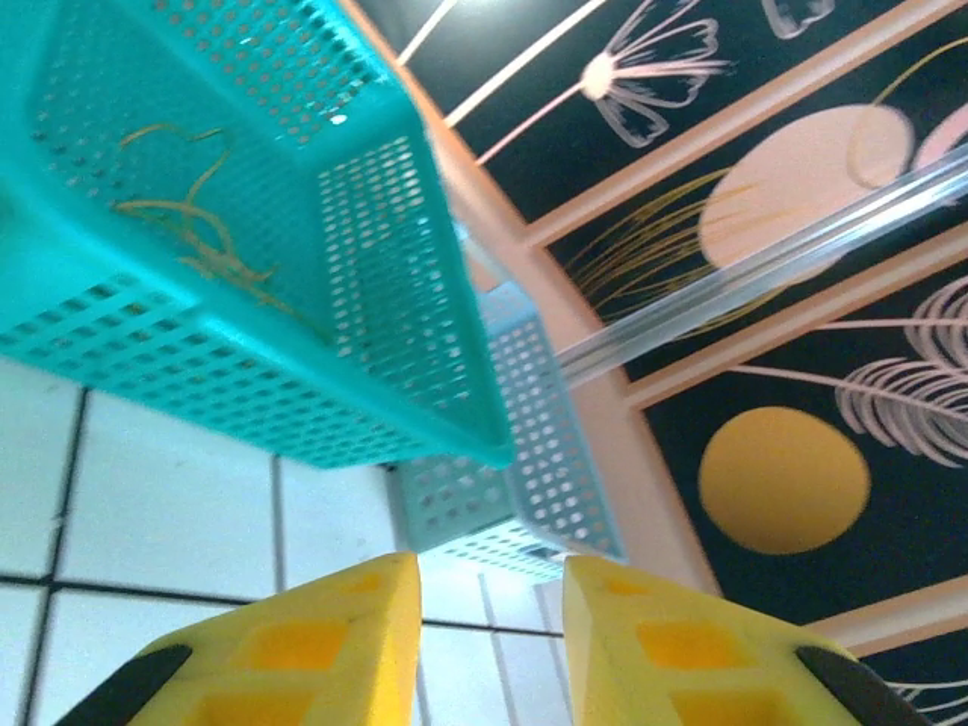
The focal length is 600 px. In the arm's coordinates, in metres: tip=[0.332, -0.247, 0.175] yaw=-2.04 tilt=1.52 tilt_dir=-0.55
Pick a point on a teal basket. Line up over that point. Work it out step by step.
Teal basket: at (378, 304)
Spot straight below the gripper: below the picture
Gap right in the picture ≈ 0.042 m
Gap up in the picture ≈ 0.290 m
Picture right, in the arm's axes = (cos(yaw), sin(yaw)) = (cos(-2.04), sin(-2.04)) = (-0.452, -0.892)
Picture up, in the arm's axes = (-sin(yaw), cos(yaw)) = (0.892, -0.452)
Move = gap right × picture right + gap up × picture up = 0.042 × (-0.452, -0.892) + 0.290 × (0.892, -0.452) = (0.240, -0.169) m
New position = tip + move = (0.332, -0.247) + (0.240, -0.169) = (0.572, -0.416) m
Length of the move = √(0.240² + (-0.169)²) = 0.294 m
Lined up already (within 0.02 m)? 0.294 ≥ 0.02, so no
